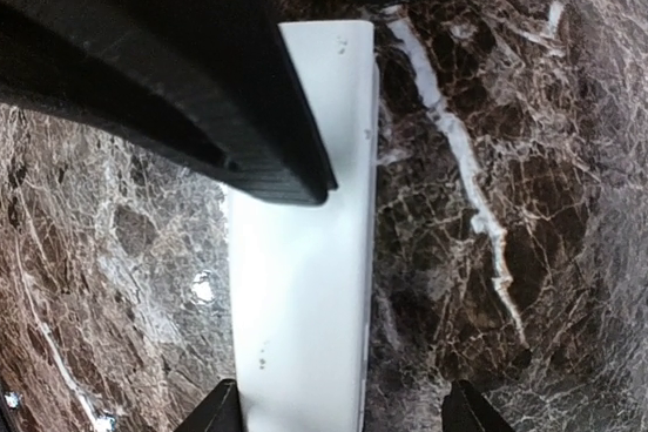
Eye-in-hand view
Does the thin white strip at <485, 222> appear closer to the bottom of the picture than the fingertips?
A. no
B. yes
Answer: A
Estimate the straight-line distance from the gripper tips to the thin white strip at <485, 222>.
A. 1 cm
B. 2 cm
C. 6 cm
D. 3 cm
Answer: C
